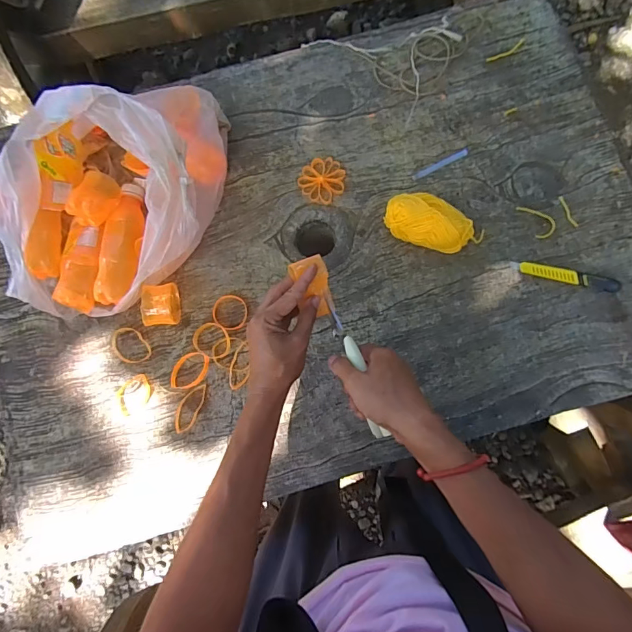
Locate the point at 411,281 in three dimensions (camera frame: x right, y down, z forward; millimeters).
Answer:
(130, -47, 569)

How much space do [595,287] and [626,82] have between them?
1.268 metres

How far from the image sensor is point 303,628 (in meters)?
0.303

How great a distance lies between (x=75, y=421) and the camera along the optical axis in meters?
0.541

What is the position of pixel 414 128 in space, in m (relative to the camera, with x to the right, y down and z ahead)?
(0.142, -0.273, 0.602)

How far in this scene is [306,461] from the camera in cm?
53.4

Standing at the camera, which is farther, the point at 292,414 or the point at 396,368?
the point at 292,414

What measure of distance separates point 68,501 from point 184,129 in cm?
50.6

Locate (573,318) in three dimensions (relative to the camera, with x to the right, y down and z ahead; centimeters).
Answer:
(34.2, 0.2, 55.9)

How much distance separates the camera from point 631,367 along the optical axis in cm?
54.8

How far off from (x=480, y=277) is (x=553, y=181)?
0.580ft

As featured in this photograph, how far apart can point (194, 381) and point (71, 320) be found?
19.6 cm

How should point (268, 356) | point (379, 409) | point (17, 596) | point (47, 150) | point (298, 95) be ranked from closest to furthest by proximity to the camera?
1. point (379, 409)
2. point (268, 356)
3. point (47, 150)
4. point (298, 95)
5. point (17, 596)

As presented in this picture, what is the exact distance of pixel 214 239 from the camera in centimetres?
58.2

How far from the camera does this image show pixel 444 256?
573 mm

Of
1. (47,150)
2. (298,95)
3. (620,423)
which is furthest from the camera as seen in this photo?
(620,423)

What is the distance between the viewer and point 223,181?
57.9cm

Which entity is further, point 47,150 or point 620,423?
point 620,423

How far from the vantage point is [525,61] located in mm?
616

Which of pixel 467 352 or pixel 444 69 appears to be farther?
pixel 444 69

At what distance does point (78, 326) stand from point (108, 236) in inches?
5.32

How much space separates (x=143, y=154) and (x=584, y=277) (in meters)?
0.574

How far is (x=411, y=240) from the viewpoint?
1.823ft
